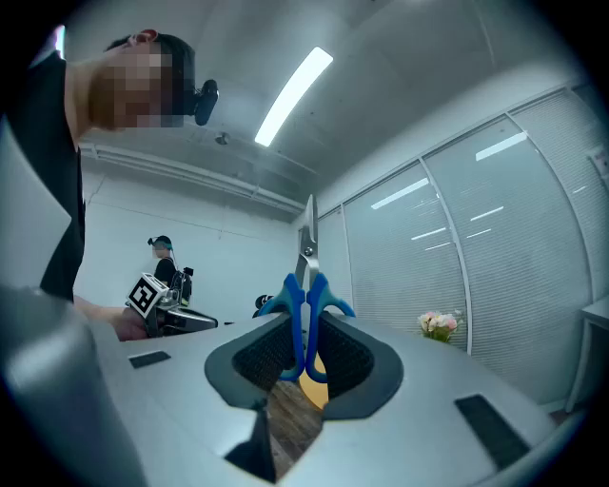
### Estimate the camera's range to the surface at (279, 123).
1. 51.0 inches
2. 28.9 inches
1. 51.0 inches

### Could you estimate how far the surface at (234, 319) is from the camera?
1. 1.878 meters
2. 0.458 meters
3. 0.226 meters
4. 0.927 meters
1. 1.878 meters

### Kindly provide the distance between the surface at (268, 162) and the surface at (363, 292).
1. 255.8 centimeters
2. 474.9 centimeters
1. 255.8 centimeters

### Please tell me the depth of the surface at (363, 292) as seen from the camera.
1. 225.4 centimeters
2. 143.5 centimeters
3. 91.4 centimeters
2. 143.5 centimeters

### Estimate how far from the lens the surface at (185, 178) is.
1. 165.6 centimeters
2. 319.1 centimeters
1. 165.6 centimeters

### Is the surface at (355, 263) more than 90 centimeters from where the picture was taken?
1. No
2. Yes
2. Yes

